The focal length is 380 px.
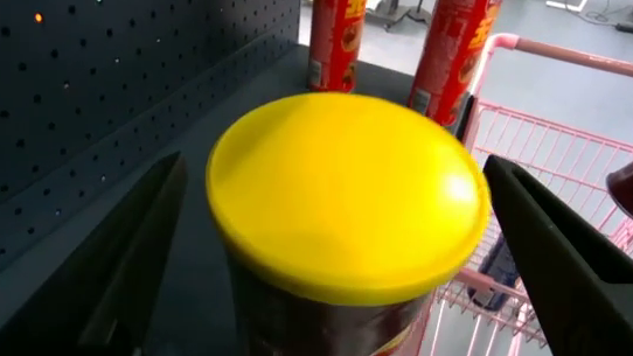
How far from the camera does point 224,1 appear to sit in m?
0.467

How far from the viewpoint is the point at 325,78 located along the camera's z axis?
0.491 m

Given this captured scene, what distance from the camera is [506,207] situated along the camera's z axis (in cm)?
11.2

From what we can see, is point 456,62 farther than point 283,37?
No

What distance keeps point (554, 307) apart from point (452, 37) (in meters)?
0.384

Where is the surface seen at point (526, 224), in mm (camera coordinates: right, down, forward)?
(56, 13, 102)

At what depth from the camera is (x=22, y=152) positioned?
0.286 meters

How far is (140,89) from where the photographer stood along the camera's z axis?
1.242 ft

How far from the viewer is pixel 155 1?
36.8cm

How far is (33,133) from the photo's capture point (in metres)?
0.290

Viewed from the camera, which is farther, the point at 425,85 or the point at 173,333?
the point at 425,85

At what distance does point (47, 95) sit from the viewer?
0.293 metres

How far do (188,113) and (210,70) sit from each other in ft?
0.211

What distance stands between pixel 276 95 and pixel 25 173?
317 mm

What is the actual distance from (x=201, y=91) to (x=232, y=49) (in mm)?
81

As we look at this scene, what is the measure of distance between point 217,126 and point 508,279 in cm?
50.1

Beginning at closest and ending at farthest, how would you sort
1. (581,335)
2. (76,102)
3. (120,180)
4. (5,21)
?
(581,335)
(5,21)
(76,102)
(120,180)

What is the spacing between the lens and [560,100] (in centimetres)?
273.2

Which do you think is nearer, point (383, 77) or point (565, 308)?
point (565, 308)

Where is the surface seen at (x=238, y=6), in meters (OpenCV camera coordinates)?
(-0.101, -0.222, 0.495)

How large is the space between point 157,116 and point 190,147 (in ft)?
0.159

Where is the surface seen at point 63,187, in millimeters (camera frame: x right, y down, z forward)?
(-219, 8, 324)

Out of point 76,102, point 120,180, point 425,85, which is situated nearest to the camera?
point 76,102
